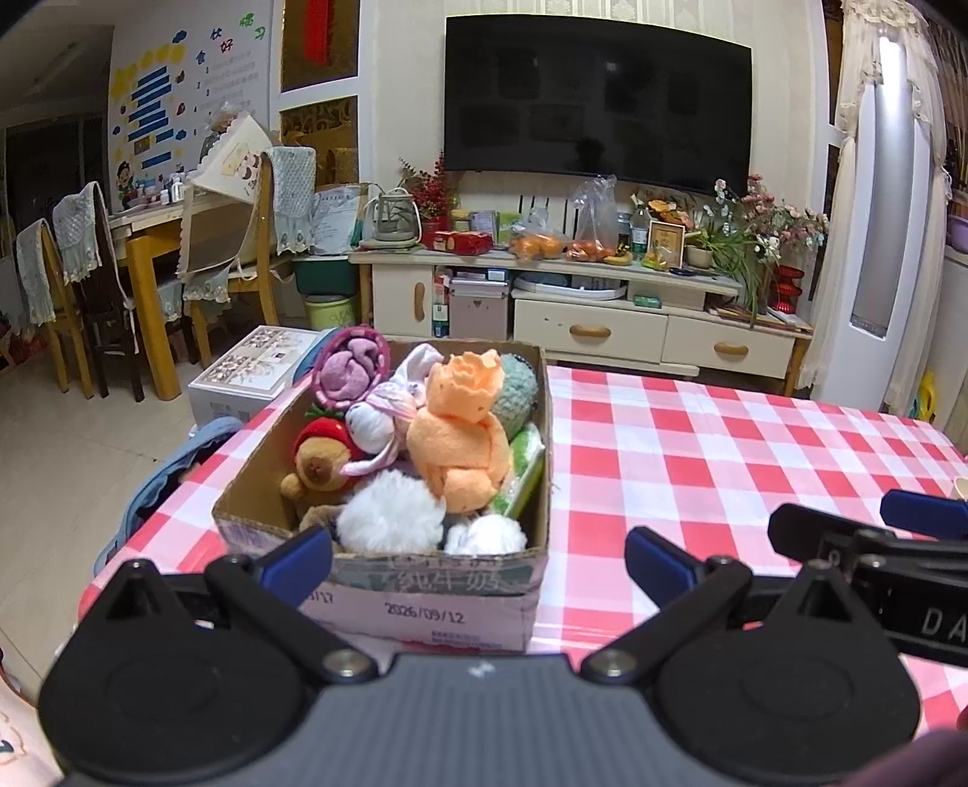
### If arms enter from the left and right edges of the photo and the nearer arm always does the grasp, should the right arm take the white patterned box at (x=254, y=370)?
No.

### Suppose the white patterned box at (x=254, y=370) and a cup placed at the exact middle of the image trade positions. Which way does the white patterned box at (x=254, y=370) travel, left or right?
Right.

